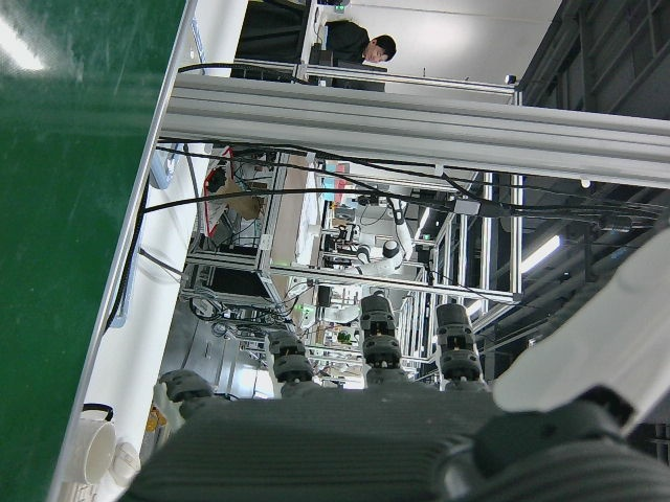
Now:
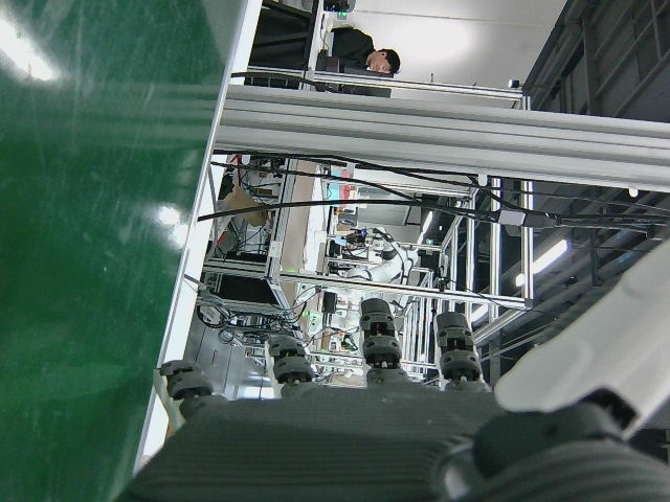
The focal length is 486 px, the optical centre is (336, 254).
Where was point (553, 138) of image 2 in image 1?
[508, 130]
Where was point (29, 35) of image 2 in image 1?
out of view
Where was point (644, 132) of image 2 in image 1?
[597, 124]
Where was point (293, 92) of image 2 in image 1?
[255, 83]
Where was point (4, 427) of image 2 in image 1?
out of view
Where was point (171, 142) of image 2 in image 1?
[104, 128]
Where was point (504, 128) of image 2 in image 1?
[460, 119]
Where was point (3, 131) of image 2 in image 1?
out of view
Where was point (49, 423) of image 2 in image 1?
out of view
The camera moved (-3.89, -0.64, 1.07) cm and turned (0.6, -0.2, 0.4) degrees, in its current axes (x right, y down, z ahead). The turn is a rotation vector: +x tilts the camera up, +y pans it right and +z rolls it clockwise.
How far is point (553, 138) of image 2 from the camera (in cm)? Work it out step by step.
Same point in image 1: (508, 130)
Lens distortion: small
Corrected for the turn = (508, 130) rotated by (-0.6, 0.2, -0.4) degrees = (509, 134)
Parallax in x = 509 − 553 = -44 px
Pixels from centre = 509 − 336 = 173 px
Depth = (focal length × move right − pixels from centre × move ahead) / parallax = (486 × (-3.89) − 173 × 1.07) / (-44) = (-1890.54 − 185.11) / (-44) = -2075.65 / (-44) = 47.2 cm
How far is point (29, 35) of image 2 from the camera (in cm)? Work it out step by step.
Same point in image 1: out of view, so can't triangulate
Depth ≈ 13.6 cm
